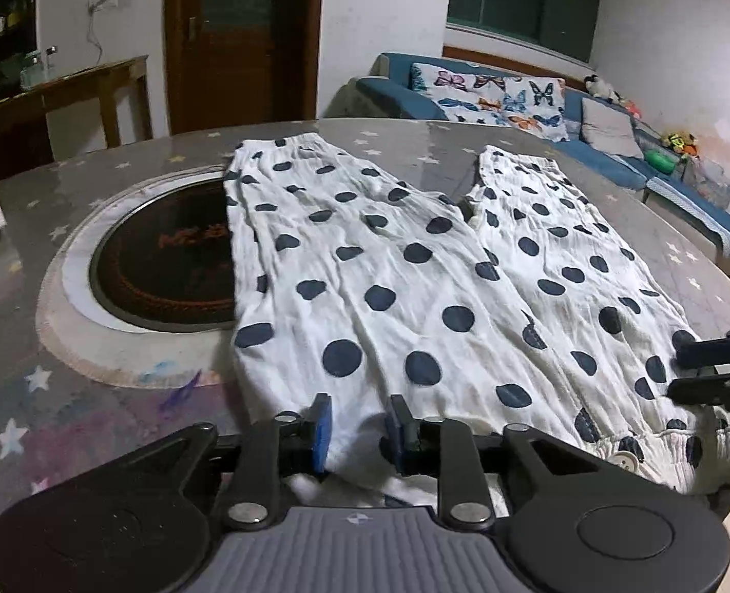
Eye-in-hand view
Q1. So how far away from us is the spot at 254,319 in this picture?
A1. 20.3 centimeters

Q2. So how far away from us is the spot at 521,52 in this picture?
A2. 242.8 centimeters

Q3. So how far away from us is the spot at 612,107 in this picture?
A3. 223.1 centimeters

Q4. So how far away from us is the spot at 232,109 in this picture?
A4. 207.2 centimeters

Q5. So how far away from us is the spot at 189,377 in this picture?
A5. 18.0 centimeters

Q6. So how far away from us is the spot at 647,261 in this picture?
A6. 32.8 centimeters

